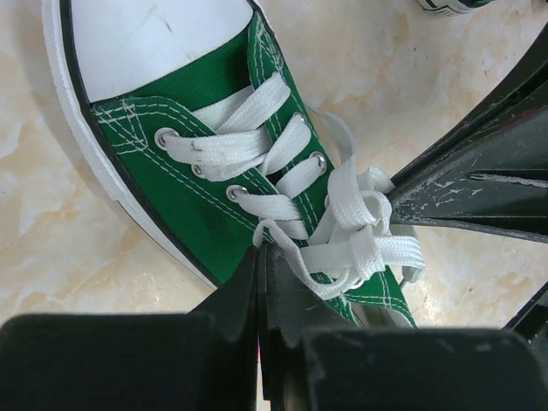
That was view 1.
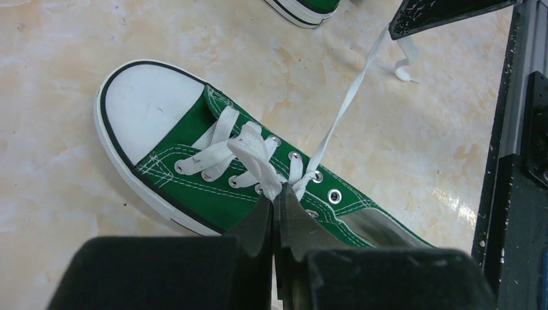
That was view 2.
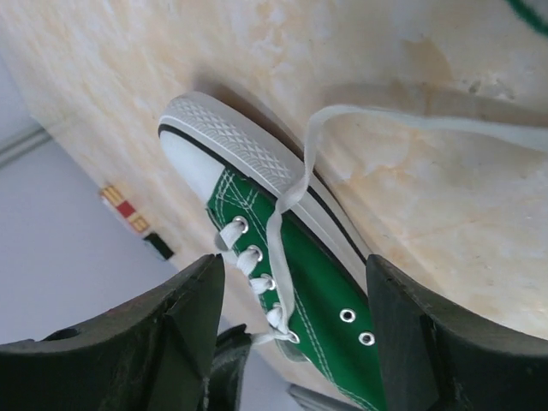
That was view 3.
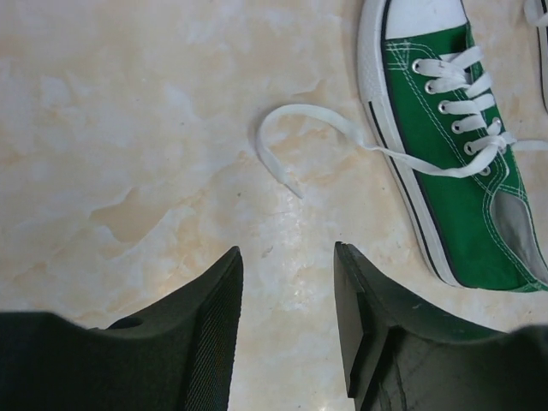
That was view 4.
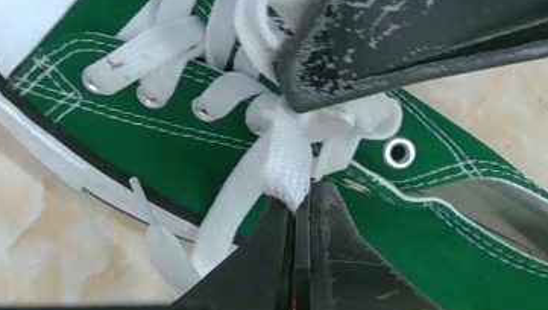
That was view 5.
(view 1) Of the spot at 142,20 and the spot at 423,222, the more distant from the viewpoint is the spot at 423,222.
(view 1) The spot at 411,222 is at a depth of 16.2 centimeters.
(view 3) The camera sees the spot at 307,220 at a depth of 19.9 centimeters.
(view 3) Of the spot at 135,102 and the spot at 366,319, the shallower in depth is the spot at 366,319.
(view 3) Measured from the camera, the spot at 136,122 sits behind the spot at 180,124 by 15.0 centimeters.
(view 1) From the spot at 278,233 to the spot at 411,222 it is 6.2 centimeters.
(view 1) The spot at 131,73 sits 12.6 centimeters from the camera.
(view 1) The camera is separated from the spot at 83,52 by 12.3 centimeters.
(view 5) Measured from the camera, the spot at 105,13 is 19.9 centimeters away.
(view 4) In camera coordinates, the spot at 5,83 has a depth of 20.1 centimeters.
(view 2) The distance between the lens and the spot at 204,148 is 16.7 centimeters.
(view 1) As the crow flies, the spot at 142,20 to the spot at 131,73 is 1.8 centimeters.
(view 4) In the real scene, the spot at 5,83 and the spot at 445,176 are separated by 27.1 centimeters, point to point.
